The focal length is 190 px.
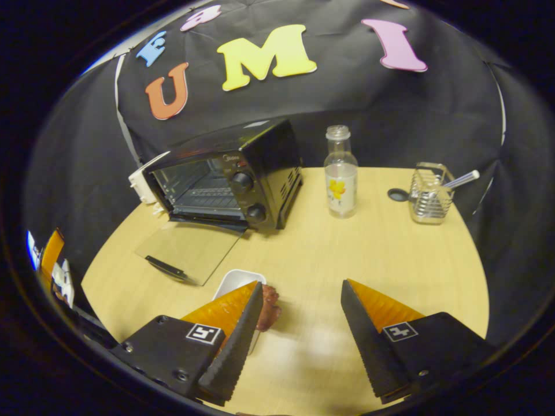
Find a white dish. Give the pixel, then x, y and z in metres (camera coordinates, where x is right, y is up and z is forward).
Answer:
(235,279), at (-0.065, -0.121, 0.254)

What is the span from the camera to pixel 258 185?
0.965 feet

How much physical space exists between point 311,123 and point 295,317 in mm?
593

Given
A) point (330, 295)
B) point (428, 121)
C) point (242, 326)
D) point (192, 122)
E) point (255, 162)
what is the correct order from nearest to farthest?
1. point (242, 326)
2. point (330, 295)
3. point (255, 162)
4. point (428, 121)
5. point (192, 122)

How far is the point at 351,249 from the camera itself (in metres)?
0.286

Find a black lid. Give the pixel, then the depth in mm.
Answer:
(398, 195), 364 mm

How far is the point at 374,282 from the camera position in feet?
0.739

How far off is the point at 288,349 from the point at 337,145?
0.353 m

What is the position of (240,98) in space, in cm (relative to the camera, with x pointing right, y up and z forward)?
(-14.4, 44.4, 54.7)

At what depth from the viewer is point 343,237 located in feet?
1.026

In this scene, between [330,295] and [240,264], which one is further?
[240,264]

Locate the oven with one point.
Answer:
(227, 181)

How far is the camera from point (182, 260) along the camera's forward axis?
0.360 m

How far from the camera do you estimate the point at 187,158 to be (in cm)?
30.8

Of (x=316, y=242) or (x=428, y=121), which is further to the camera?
(x=428, y=121)

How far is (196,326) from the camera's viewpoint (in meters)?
0.069

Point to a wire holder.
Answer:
(430, 196)

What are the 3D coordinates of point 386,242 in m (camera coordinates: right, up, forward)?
(0.187, -0.068, 0.275)

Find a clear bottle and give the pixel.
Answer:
[341,173]

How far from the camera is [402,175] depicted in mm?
425

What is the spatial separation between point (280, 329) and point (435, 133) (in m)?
0.706

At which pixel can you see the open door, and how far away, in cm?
(189, 251), 38.0 cm

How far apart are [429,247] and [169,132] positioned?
104.8 cm
